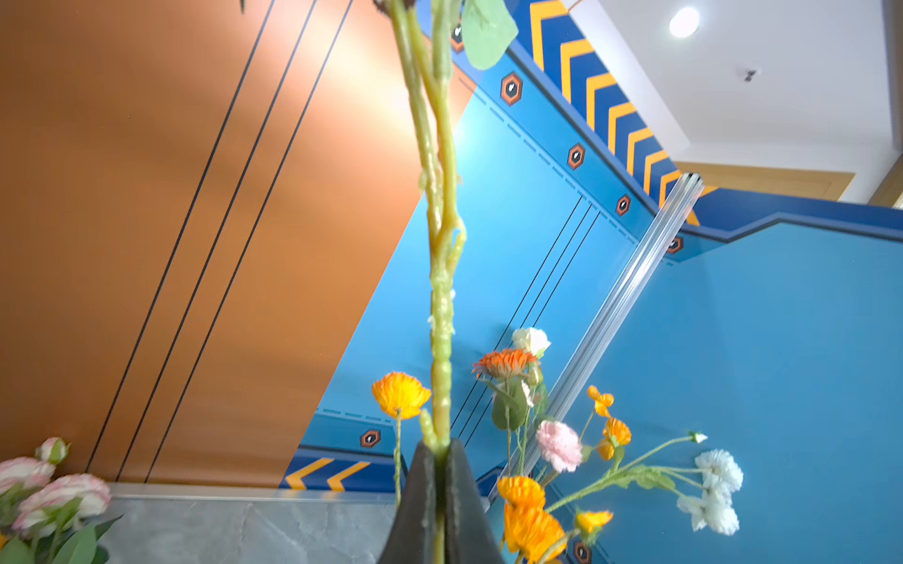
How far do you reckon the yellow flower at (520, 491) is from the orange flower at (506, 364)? 24.2 cm
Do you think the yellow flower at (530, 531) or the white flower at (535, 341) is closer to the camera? the yellow flower
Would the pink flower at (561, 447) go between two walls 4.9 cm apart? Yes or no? no
